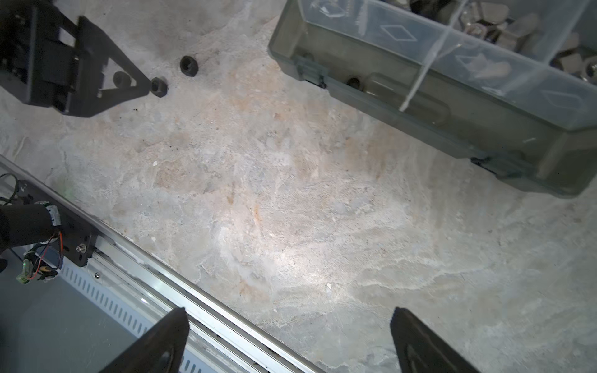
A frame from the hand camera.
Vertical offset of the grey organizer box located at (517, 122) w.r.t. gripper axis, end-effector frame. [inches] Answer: up by 2.4 inches
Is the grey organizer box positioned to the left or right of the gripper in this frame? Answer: right
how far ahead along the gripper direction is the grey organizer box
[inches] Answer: 6.1 inches
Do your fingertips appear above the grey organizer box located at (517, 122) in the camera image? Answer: no
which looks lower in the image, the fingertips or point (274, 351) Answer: point (274, 351)
